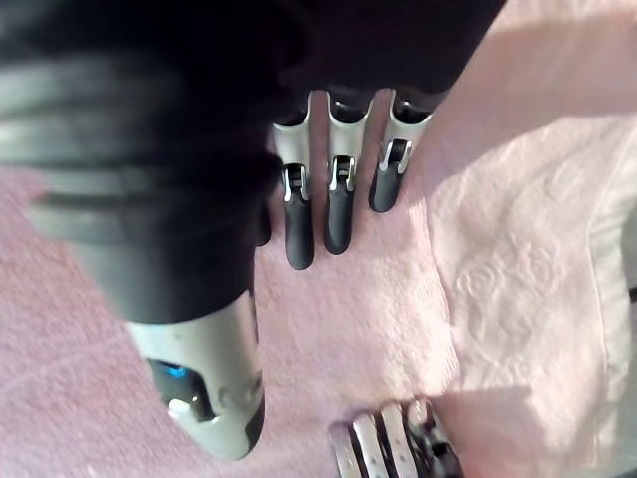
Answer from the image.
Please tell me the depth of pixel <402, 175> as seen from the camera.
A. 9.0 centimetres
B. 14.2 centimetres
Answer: B
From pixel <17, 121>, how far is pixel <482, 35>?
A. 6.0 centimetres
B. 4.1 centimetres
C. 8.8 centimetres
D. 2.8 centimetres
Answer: C
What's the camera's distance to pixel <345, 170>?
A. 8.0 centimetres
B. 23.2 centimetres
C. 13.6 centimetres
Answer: C
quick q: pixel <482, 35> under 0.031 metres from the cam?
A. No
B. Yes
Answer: A
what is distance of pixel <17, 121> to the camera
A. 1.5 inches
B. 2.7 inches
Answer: A
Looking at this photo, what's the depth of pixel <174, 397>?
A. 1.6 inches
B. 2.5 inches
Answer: B
